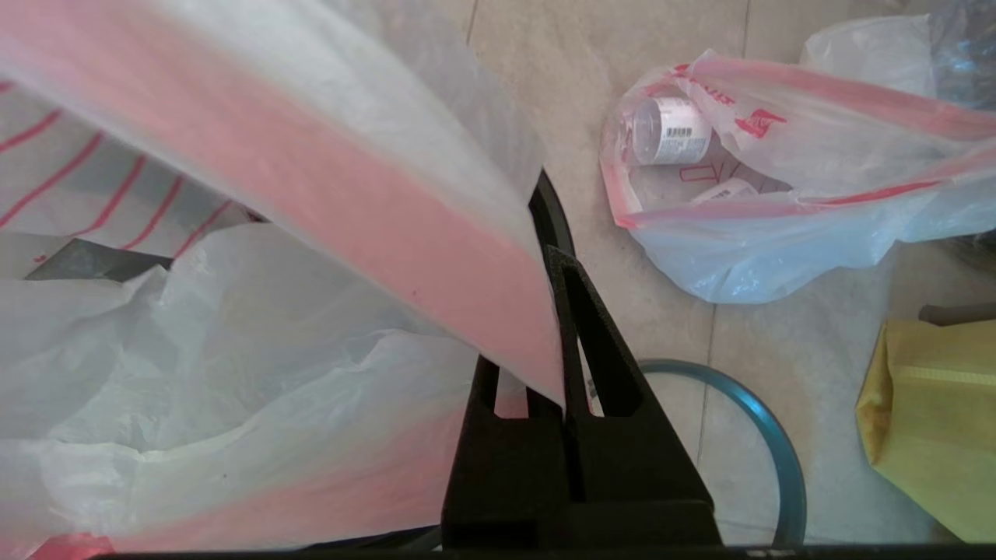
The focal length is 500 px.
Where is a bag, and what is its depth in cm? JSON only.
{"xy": [866, 158], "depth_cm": 33.9}
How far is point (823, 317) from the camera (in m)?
0.509
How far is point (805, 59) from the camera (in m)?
0.413
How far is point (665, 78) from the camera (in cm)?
46.7
